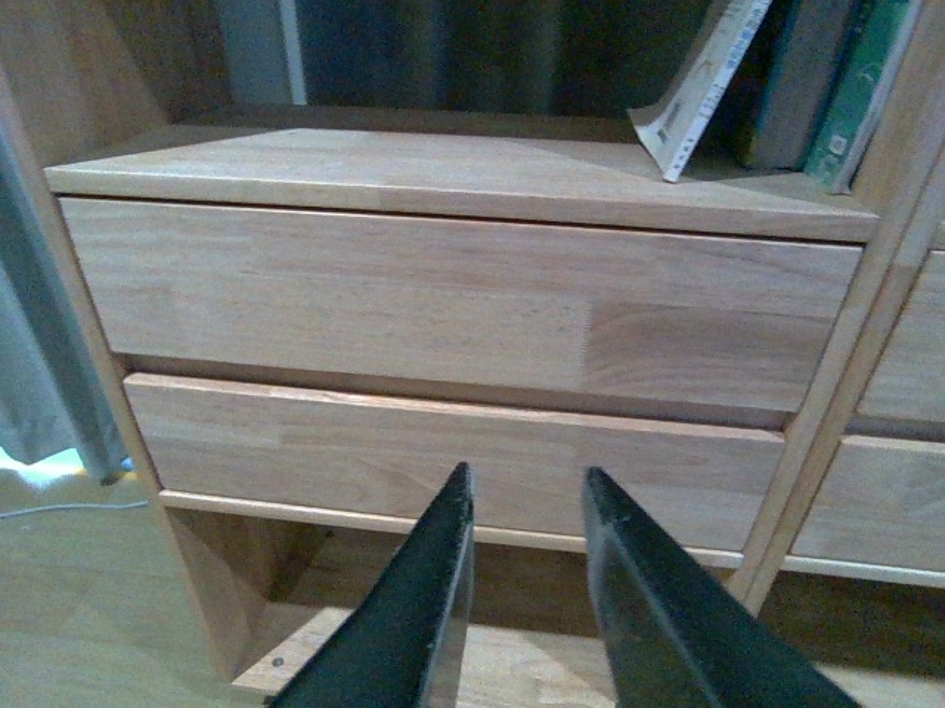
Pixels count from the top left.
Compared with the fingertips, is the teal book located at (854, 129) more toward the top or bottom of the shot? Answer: Top.
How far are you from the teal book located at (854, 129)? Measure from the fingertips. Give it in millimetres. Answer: 400 mm.
